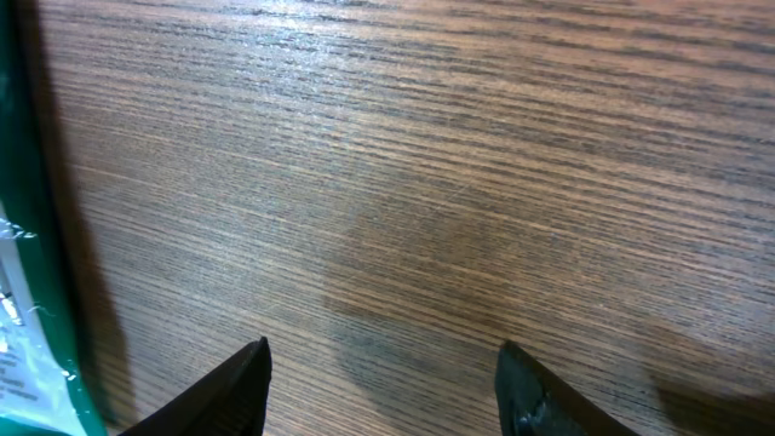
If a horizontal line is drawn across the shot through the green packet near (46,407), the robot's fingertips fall above it.
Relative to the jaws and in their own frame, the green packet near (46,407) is 136mm to the left, 64mm down and 38mm forward.
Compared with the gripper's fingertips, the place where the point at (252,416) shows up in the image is lower.
